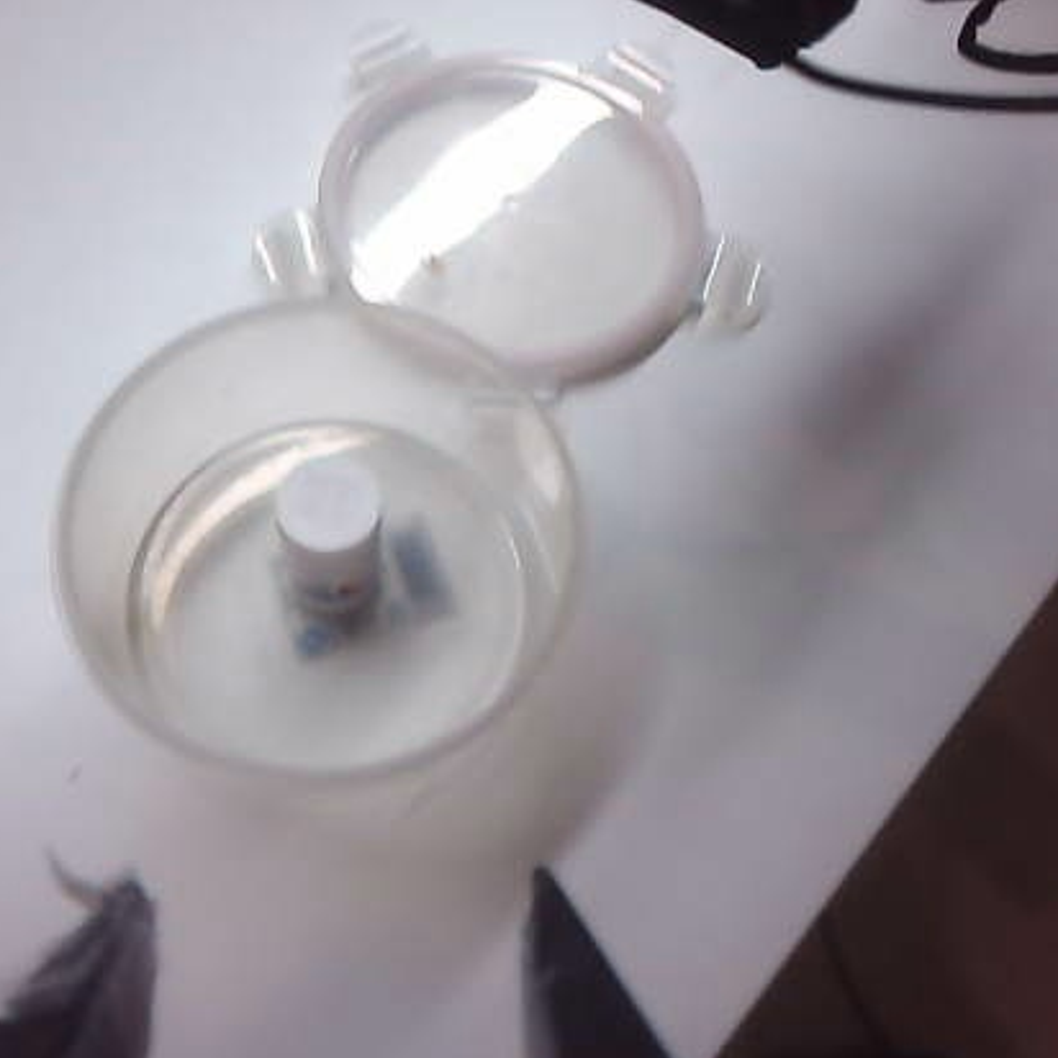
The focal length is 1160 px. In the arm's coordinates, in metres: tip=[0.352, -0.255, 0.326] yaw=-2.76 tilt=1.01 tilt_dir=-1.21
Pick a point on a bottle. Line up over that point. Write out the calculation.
Bottle: at (332, 540)
Spot straight below the gripper: (367, 1049)
Error right in the image: about -0.017 m
Error up in the image: about 0.131 m
Image right, in the arm's axes = (cos(yaw), sin(yaw)) = (cos(-2.76), sin(-2.76)) = (-0.928, -0.372)
Image up, in the arm's axes = (-sin(yaw), cos(yaw)) = (0.372, -0.928)
Move = error right * image right + error up * image up = -0.017 * (-0.928, -0.372) + 0.131 * (0.372, -0.928) = (0.065, -0.115) m
New position = tip + move = (0.352, -0.255) + (0.065, -0.115) = (0.417, -0.370) m
Length of the move = sqrt(0.065^2 + (-0.115)^2) = 0.132 m
Already lined up (within 0.02 m)? 0.132 >= 0.02, so no
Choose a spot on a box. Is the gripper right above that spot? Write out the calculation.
Box: at (124, 607)
Spot straight below the gripper: (367, 1049)
Error right in the image: about -0.091 m
Error up in the image: about 0.132 m
Image right, in the arm's axes = (cos(yaw), sin(yaw)) = (cos(-2.76), sin(-2.76)) = (-0.928, -0.372)
Image up, in the arm's axes = (-sin(yaw), cos(yaw)) = (0.372, -0.928)
Move = error right * image right + error up * image up = -0.091 * (-0.928, -0.372) + 0.132 * (0.372, -0.928) = (0.134, -0.089) m
New position = tip + move = (0.352, -0.255) + (0.134, -0.089) = (0.486, -0.344) m
Length of the move = sqrt(0.134^2 + (-0.089)^2) = 0.161 m
Lined up (within 0.02 m)? 0.161 >= 0.02, so no
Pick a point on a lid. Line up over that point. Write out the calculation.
Lid: at (507, 222)
Spot straight below the gripper: (367, 1049)
Error right in the image: about 0.039 m
Error up in the image: about 0.302 m
Image right, in the arm's axes = (cos(yaw), sin(yaw)) = (cos(-2.76), sin(-2.76)) = (-0.928, -0.372)
Image up, in the arm's axes = (-sin(yaw), cos(yaw)) = (0.372, -0.928)
Move = error right * image right + error up * image up = 0.039 * (-0.928, -0.372) + 0.302 * (0.372, -0.928) = (0.076, -0.295) m
New position = tip + move = (0.352, -0.255) + (0.076, -0.295) = (0.428, -0.550) m
Length of the move = sqrt(0.076^2 + (-0.295)^2) = 0.305 m
Already lined up (within 0.02 m)? 0.305 >= 0.02, so no
